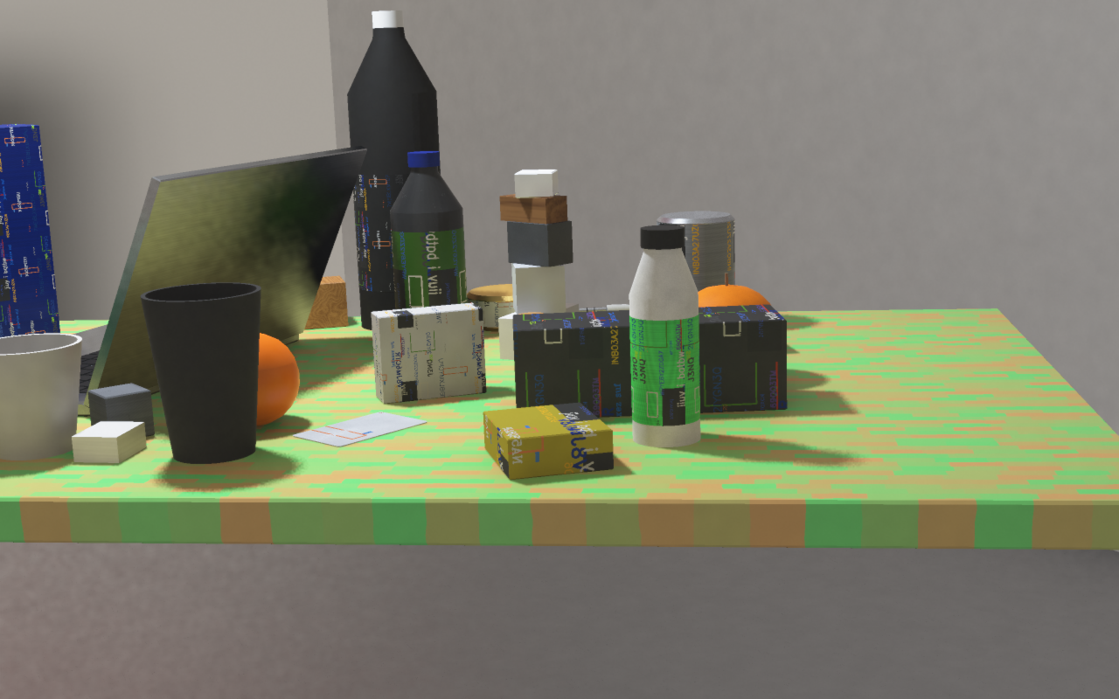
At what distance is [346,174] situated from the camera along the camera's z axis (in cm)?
136.7

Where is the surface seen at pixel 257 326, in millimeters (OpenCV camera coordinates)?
(-207, -16, 1020)

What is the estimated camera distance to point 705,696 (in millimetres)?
2676

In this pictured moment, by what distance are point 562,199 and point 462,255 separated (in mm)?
141

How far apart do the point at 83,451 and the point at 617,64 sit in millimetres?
3705

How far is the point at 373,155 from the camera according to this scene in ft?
4.73

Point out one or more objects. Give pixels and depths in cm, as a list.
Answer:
- box (602, 366): 109.5 cm

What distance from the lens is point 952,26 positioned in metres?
3.51

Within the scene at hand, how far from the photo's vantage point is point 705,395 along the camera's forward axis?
110.3cm

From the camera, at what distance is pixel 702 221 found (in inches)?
54.28

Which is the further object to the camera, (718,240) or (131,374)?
(718,240)

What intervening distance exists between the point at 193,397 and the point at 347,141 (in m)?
5.22

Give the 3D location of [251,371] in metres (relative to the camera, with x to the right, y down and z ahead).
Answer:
(-0.211, 0.015, 1.019)

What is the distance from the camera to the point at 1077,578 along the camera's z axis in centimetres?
318.7

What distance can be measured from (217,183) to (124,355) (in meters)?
0.15

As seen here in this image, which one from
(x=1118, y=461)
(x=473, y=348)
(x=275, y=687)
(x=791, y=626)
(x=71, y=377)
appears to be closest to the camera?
(x=1118, y=461)

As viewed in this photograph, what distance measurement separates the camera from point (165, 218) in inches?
44.22

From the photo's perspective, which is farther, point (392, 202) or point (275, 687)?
point (275, 687)
